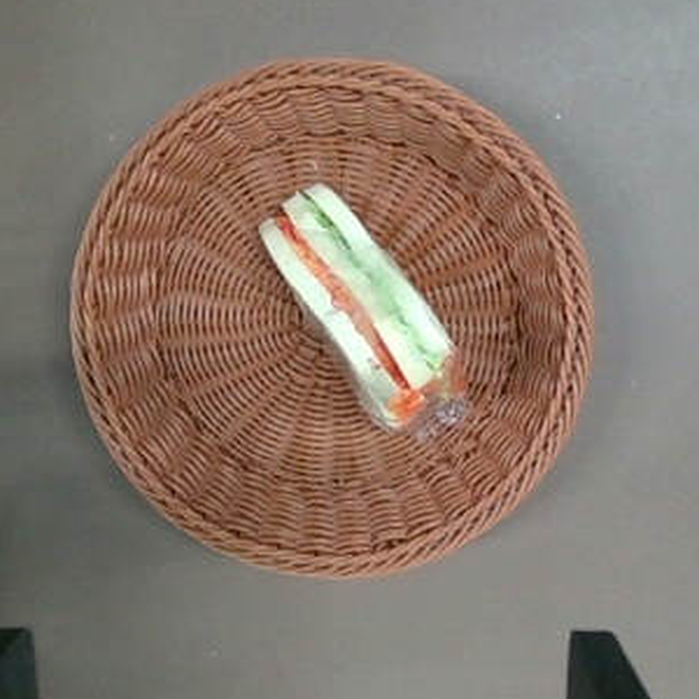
Prompt: Suppose a drawer is sized exactly for the basket at column 222, row 406. Could the sandwich go in it?
Response: yes

Prompt: Should I tell someone to clear more table space for the basket at column 222, row 406 than for the sandwich?
Response: yes

Prompt: If every pixel's y were replaced by height minus y, which side would the basket at column 222, row 406 land on, right or left?
Response: left

